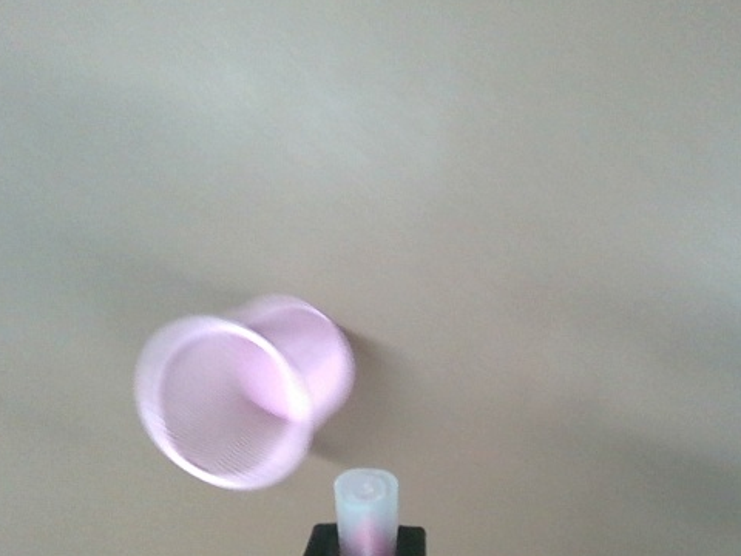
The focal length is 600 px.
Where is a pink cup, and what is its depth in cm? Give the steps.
Pixel: (236, 391)
Edge pixels: (179, 464), (297, 299)
Span in the image = sqrt((297 - 179)**2 + (464 - 299)**2) = 203 px
Physical span ~ 12.7 cm
Depth = focal length * physical span / span in the image = 600 * 12.7 / 203 = 37.5 cm
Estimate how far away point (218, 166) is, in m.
0.379
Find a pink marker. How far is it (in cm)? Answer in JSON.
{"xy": [366, 505], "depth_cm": 14.1}
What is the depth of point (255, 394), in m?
0.406
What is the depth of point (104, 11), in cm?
36.8
